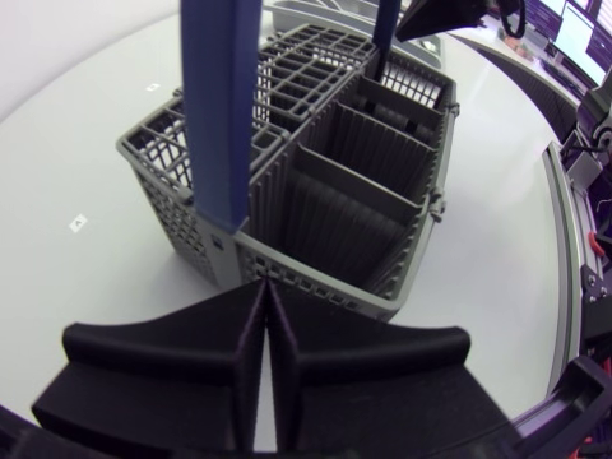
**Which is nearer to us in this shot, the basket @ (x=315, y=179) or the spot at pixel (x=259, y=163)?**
The spot at pixel (x=259, y=163) is the nearer one.

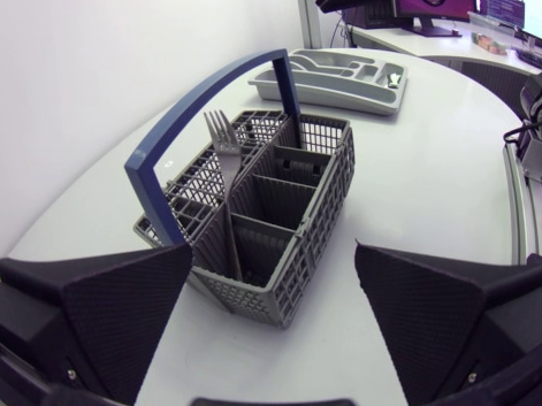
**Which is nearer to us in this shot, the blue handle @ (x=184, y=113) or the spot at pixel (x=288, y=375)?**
The blue handle @ (x=184, y=113) is the nearer one.

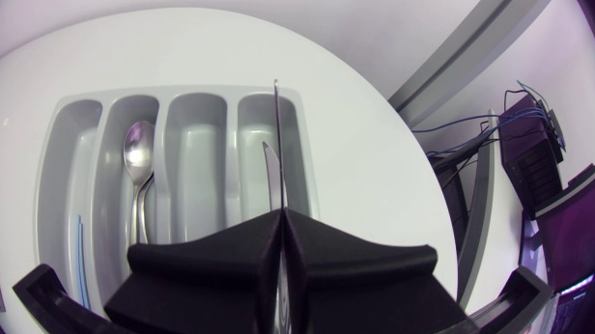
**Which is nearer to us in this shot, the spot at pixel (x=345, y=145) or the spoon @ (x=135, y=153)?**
The spoon @ (x=135, y=153) is the nearer one.

